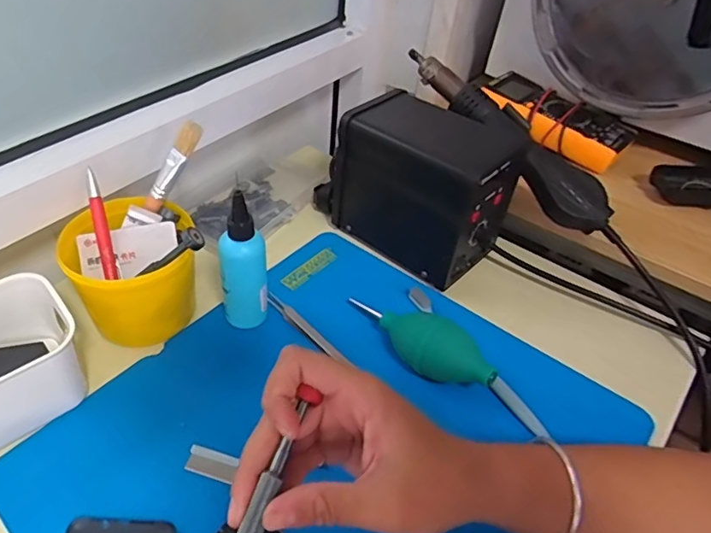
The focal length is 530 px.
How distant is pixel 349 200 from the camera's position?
0.549 meters

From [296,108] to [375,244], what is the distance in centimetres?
25.2

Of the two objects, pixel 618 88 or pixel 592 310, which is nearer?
pixel 592 310

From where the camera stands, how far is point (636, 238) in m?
0.555

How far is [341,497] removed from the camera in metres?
0.262

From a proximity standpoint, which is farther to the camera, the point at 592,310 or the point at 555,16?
the point at 555,16

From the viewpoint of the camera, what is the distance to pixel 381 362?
18.29 inches

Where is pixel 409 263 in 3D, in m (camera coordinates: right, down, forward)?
(0.054, -0.003, 0.545)

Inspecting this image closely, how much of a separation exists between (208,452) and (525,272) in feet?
1.175

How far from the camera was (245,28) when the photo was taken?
0.740m

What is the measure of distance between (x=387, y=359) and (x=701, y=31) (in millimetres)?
466

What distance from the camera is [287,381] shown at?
271mm

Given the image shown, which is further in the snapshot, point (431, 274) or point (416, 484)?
point (431, 274)

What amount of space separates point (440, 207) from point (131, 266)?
0.279 meters

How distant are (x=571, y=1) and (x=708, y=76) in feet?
0.584

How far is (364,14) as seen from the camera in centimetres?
67.2

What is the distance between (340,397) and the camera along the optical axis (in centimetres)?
28.1

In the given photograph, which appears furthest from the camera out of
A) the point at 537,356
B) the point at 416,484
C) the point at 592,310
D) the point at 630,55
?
the point at 630,55

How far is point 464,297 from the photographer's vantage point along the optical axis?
0.589m

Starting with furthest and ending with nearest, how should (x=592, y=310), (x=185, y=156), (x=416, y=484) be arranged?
(x=592, y=310), (x=185, y=156), (x=416, y=484)

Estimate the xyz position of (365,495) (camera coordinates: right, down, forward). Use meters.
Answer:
(0.004, 0.113, 0.263)

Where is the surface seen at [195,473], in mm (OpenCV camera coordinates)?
(-117, 150, 374)

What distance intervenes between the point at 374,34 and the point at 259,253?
1.303 ft
